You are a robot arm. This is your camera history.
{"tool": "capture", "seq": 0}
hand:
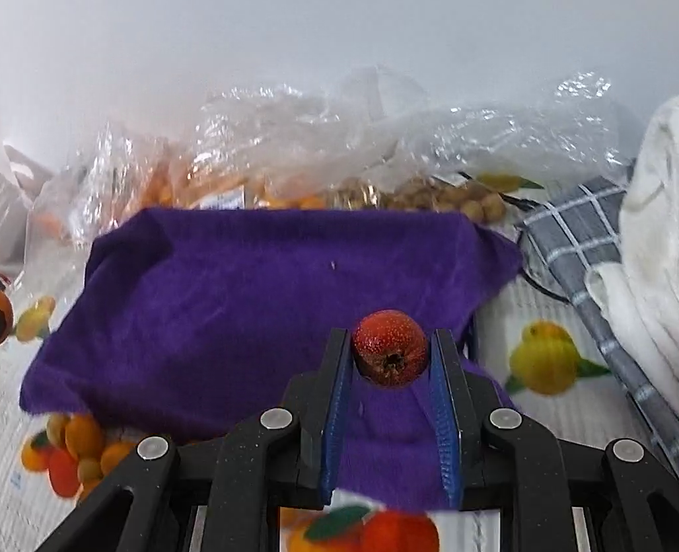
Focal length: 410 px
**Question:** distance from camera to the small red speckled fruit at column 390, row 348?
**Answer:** 11.1 centimeters

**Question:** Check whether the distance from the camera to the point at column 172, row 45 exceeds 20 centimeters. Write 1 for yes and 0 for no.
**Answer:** 1

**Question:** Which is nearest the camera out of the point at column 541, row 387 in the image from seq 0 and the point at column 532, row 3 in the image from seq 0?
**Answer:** the point at column 541, row 387 in the image from seq 0

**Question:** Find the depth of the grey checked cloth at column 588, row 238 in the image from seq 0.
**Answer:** 27.4 centimeters

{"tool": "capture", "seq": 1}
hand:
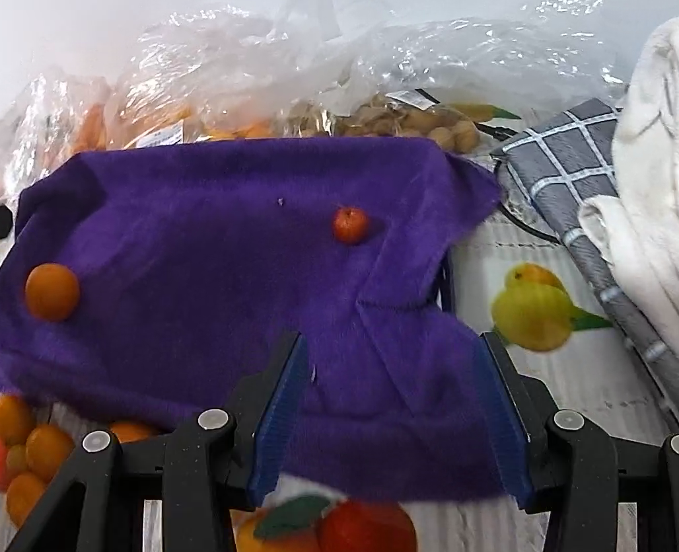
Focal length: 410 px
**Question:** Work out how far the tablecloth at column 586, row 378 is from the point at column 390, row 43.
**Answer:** 24.5 centimeters

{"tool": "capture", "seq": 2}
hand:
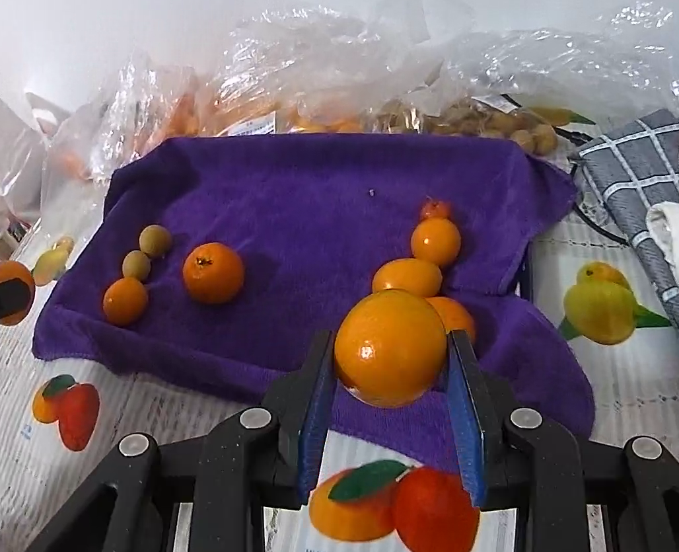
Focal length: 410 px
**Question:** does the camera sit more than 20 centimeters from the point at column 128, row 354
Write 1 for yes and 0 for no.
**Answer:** 1

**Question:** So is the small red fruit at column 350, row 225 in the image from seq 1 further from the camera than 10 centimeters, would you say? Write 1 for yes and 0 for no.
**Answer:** 1

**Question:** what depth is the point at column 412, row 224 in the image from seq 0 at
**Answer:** 33.2 centimeters

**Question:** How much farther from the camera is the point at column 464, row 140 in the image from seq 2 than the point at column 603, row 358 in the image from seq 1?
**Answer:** 9.3 centimeters

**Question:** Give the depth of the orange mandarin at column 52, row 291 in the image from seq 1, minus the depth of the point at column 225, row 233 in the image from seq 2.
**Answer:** -9.1 centimeters

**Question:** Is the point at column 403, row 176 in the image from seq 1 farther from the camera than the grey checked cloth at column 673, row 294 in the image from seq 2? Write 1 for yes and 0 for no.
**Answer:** 1

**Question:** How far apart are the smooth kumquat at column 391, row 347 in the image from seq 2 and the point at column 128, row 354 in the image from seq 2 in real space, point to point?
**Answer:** 20.6 centimeters

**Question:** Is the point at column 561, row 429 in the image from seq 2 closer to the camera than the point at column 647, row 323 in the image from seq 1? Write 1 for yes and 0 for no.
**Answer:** 1

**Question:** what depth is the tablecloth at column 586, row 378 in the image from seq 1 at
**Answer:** 18.6 centimeters

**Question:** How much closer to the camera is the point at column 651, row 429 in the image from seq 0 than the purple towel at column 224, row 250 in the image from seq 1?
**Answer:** 8.6 centimeters

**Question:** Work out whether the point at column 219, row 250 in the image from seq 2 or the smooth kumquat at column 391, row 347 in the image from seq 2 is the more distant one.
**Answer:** the point at column 219, row 250 in the image from seq 2

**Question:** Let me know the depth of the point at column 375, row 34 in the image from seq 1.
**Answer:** 25.9 centimeters

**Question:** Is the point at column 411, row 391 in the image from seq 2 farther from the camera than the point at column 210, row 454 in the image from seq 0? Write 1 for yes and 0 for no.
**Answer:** 1

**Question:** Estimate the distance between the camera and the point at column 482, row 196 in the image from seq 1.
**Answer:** 27.0 centimeters

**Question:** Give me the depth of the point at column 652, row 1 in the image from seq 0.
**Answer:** 24.6 centimeters

